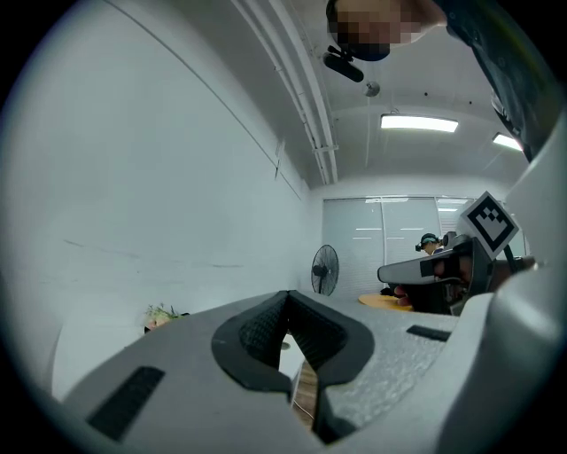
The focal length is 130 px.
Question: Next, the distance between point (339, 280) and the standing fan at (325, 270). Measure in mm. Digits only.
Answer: 486

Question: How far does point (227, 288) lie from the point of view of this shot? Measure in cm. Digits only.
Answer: 85.3

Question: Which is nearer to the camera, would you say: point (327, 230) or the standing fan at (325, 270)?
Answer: standing fan at (325, 270)

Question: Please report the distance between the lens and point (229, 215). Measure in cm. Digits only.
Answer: 90.7

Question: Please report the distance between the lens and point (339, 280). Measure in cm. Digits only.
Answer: 218.6

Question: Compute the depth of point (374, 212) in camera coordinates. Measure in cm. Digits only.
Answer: 229.7

